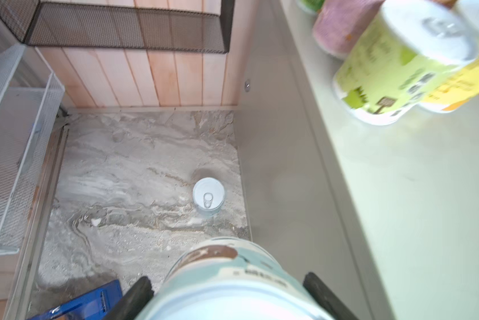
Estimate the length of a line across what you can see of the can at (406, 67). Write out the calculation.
True size ≈ 6.7 cm
Opposite edges: (371, 22), (426, 92)
Size in the image = sqrt((426 - 371)^2 + (92 - 22)^2) = 89 px
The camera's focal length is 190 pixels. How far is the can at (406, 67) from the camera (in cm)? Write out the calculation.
Depth = focal length * true size / size in the image = 190 * 6.7 / 89 = 14.3 cm
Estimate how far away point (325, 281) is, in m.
0.18
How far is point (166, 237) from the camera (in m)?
0.45
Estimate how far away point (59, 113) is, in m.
0.56
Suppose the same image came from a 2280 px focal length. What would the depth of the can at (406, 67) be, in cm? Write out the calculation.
Depth = focal length * true size / size in the image = 2280 * 6.7 / 89 = 171.6 cm
